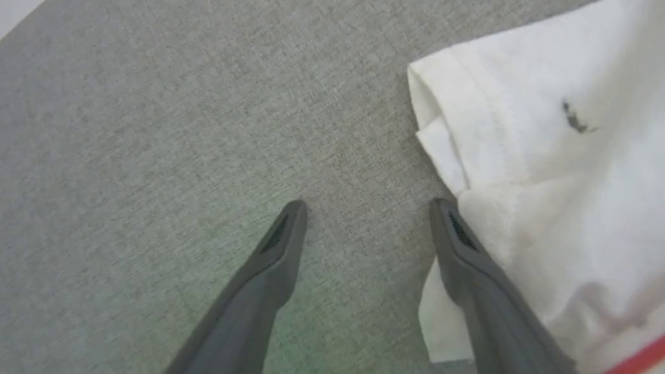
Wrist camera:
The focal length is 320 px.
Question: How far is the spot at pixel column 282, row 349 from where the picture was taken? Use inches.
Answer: 4.2 in.

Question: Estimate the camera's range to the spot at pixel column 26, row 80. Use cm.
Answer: 14.5 cm.

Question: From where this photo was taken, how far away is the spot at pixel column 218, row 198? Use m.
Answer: 0.116 m.

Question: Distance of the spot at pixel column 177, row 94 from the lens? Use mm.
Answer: 125 mm.

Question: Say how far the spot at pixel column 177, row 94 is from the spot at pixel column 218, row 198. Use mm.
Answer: 45 mm.

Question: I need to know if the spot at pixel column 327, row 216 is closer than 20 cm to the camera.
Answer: Yes.

